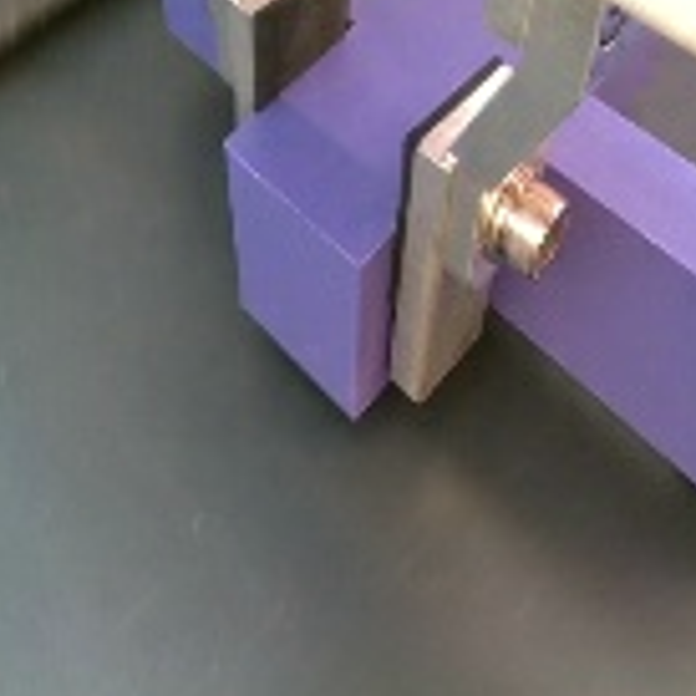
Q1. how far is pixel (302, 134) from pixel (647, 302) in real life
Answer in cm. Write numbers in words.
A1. six centimetres

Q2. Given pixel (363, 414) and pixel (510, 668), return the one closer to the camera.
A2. pixel (510, 668)

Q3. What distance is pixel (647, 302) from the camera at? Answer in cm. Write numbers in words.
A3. fourteen centimetres

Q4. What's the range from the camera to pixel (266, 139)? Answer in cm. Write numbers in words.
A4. fourteen centimetres

